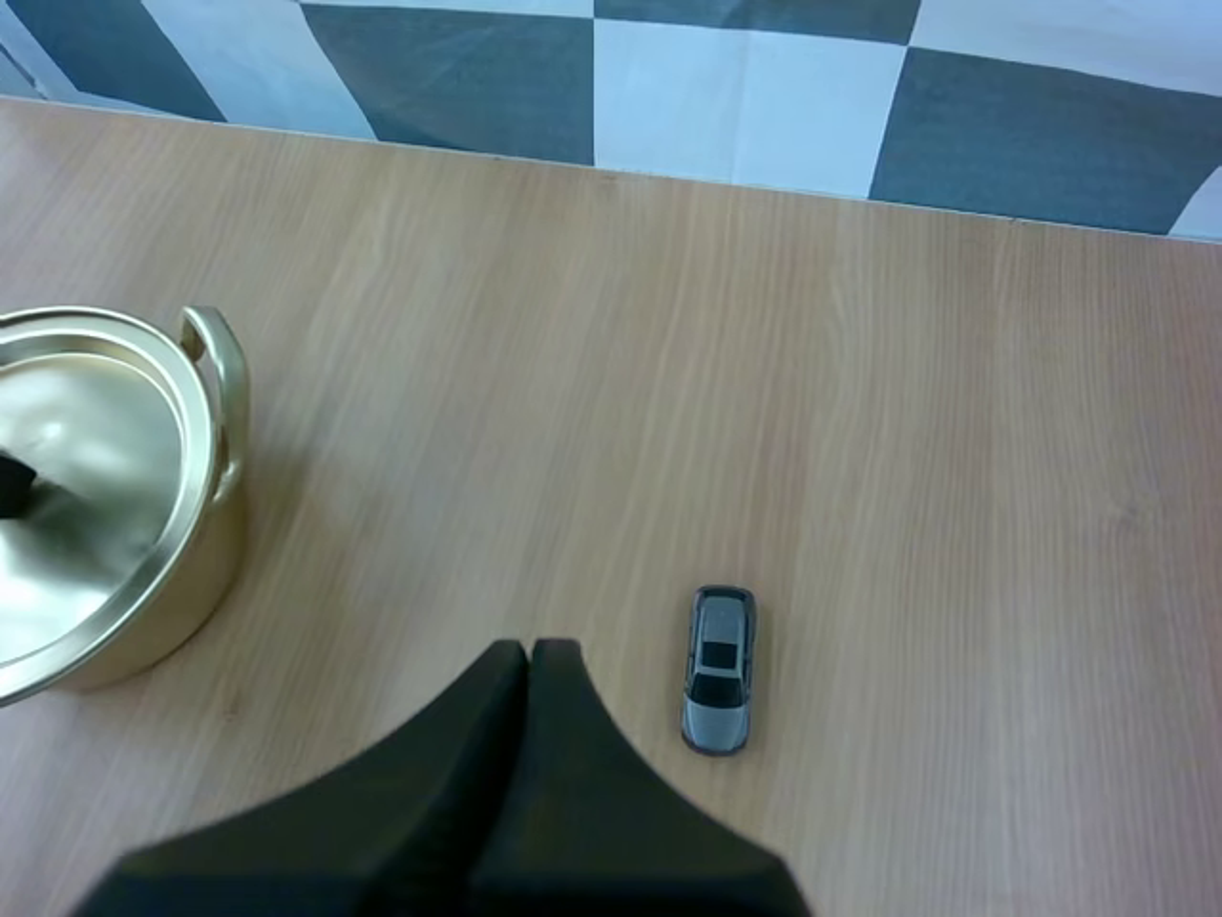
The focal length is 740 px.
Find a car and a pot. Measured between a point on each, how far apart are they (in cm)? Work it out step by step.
Car: at (718, 640), depth ≈ 29.6 cm
Pot: at (121, 453), depth ≈ 29.4 cm
Difference across the image ≈ 25.1 cm
Depth difference = 29.6 − 29.4 = 0.2 cm
Total distance = √(difference across the image² + depth difference²) = √(25.1² + 0.2²) = 25.1 cm
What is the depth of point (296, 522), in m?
0.35
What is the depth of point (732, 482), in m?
0.35
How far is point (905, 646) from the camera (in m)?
0.31
